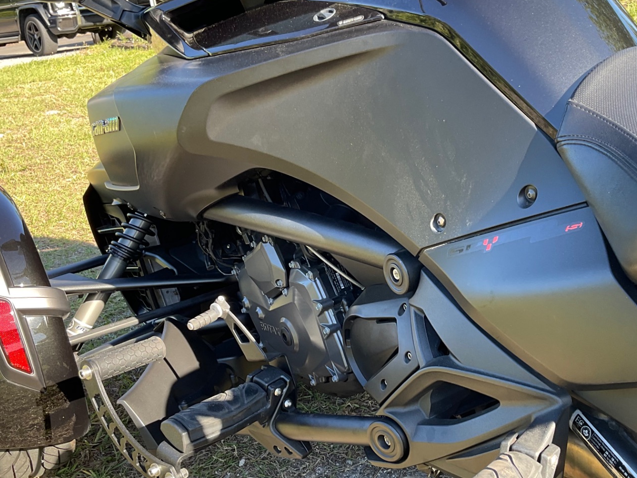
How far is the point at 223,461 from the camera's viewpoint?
2.53m

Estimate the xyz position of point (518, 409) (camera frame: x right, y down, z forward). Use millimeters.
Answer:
(391, 333, 1455)

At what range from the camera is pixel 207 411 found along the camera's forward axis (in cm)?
192

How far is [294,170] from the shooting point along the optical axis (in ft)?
5.74

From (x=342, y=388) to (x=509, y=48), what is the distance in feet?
3.18

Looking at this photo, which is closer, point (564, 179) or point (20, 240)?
point (564, 179)

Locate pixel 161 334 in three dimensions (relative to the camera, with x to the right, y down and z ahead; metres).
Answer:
(-0.44, 0.27, 2.16)

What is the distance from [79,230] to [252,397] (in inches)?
128

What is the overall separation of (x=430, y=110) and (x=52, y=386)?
1300mm

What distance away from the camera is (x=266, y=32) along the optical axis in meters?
1.74

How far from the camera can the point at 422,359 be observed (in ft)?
5.26

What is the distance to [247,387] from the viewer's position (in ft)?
6.55

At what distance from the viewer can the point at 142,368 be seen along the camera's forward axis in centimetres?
338

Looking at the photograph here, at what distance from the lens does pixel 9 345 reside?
202 cm

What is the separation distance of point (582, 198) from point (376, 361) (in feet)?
2.34

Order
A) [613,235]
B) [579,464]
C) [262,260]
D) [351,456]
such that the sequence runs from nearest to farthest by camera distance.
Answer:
[613,235]
[579,464]
[262,260]
[351,456]

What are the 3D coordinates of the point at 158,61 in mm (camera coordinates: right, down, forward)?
(-417, -466, 2066)

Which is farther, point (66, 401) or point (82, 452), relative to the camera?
point (82, 452)

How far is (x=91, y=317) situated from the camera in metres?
2.43

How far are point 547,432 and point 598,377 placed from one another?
0.47ft

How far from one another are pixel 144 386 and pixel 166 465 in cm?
24

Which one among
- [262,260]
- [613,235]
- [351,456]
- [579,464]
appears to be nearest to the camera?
[613,235]
